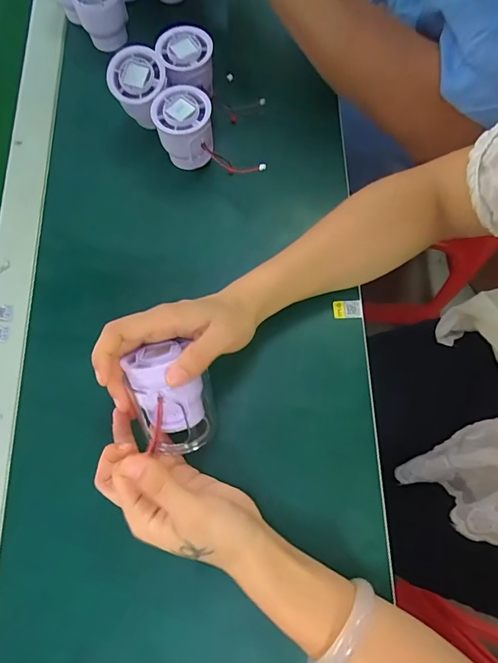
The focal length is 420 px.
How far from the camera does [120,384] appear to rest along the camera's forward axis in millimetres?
284

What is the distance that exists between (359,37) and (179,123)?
0.544 ft

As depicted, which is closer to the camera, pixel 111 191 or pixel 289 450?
pixel 289 450

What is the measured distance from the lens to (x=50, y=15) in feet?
1.60

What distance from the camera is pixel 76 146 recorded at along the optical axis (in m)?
0.43

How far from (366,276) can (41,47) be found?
1.478 feet

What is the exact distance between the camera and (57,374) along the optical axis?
1.161 feet

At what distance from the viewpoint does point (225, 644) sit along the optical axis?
298 millimetres

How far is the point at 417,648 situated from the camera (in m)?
0.27

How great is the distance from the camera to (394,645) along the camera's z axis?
0.26 metres

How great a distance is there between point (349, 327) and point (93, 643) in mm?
315

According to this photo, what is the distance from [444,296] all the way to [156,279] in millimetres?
827

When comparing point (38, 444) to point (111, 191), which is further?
point (111, 191)

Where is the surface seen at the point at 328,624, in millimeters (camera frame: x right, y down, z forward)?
(49, 180, 253)

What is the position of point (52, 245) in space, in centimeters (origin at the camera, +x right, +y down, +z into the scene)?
(-18.5, -8.1, 38.9)

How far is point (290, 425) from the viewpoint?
0.34m

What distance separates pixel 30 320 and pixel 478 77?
427mm

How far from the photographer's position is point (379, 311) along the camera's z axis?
1.03 metres

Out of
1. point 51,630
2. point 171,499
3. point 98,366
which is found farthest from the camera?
point 51,630

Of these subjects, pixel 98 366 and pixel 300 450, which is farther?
pixel 300 450

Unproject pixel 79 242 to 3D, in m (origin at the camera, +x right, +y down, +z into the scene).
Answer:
(-0.159, -0.083, 0.390)

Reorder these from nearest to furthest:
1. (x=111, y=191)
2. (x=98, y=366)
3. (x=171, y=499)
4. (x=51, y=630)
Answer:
(x=171, y=499), (x=98, y=366), (x=51, y=630), (x=111, y=191)

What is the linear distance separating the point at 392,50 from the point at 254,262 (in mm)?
210
